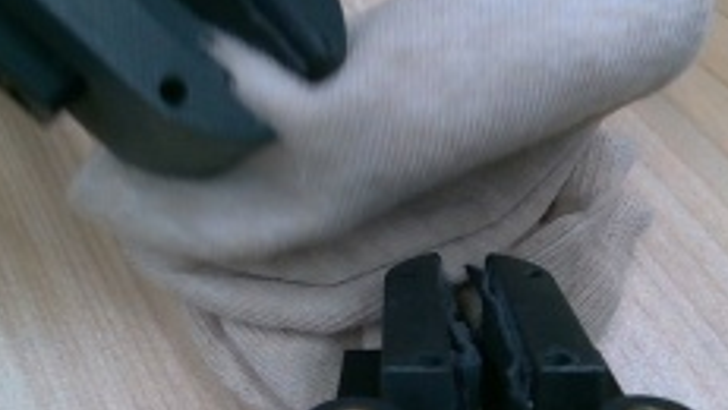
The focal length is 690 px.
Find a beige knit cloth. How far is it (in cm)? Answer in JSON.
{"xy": [445, 156], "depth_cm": 8.0}
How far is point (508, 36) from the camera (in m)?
0.074
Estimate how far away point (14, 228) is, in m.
0.121
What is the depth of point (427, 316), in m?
0.076
